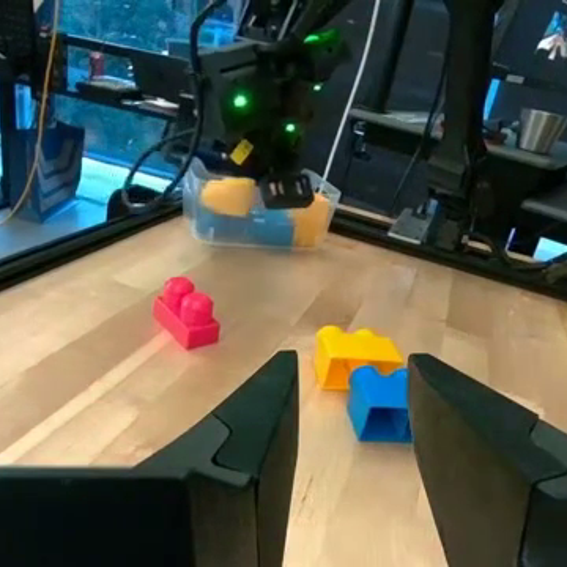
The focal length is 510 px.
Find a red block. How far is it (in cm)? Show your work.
Pixel: (183, 306)
Edge pixels: (164, 290), (214, 340)
Size in pixels = √((214 - 164)² + (340 - 290)²) = 71 px
Actual size ≈ 6.2 cm
Distance from the camera = focal length · actual size / size in pixels = 510 · 6.2 / 71 = 44.5 cm
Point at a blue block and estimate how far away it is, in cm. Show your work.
Pixel: (378, 400)
Edge pixels: (379, 374), (379, 441)
Size in pixels = 441 - 374 = 67 px
Actual size ≈ 4.8 cm
Distance from the camera = focal length · actual size / size in pixels = 510 · 4.8 / 67 = 36.5 cm
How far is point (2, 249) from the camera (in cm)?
236.2
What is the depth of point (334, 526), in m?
0.294
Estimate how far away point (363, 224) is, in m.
0.814
